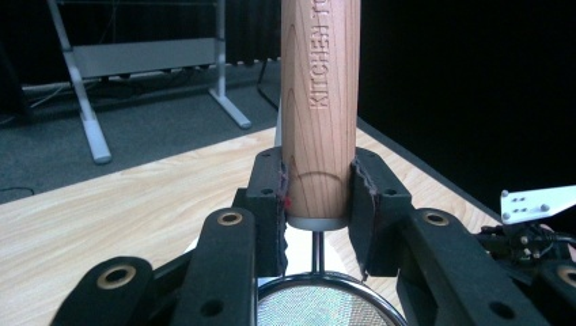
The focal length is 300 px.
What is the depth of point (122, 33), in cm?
166.2
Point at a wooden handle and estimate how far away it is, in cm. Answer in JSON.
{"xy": [321, 22], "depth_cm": 8.5}
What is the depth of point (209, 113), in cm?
179.2
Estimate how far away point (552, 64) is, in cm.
82.6
